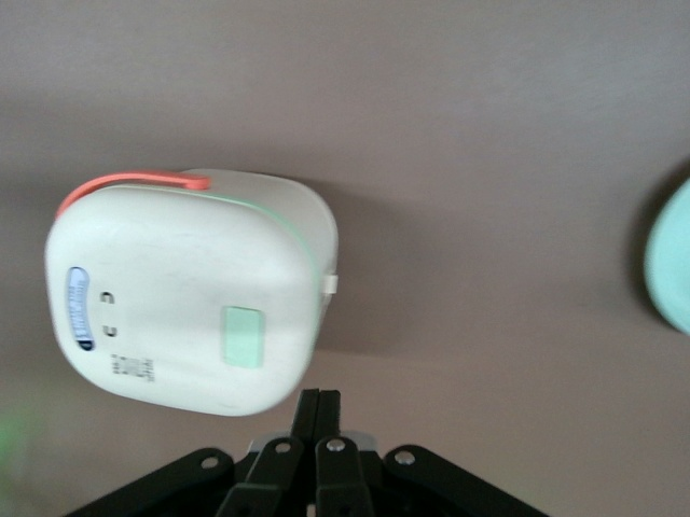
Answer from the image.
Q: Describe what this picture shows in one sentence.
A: A white rounded box-like object with a red handle and a mint-green patch sits on a plain greyish-brown surface, with part of a teal rounded object at the right edge and a black gripper at the bottom.
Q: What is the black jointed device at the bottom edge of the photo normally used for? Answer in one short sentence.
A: It is used for gripping and picking up objects.
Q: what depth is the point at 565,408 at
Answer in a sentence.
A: It's 46.7 cm away.
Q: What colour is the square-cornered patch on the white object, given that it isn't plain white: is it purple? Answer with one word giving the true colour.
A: Green
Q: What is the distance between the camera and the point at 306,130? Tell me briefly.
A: Maybe 40.5 cm.
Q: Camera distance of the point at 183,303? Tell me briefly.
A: Roughly 27.1 cm.
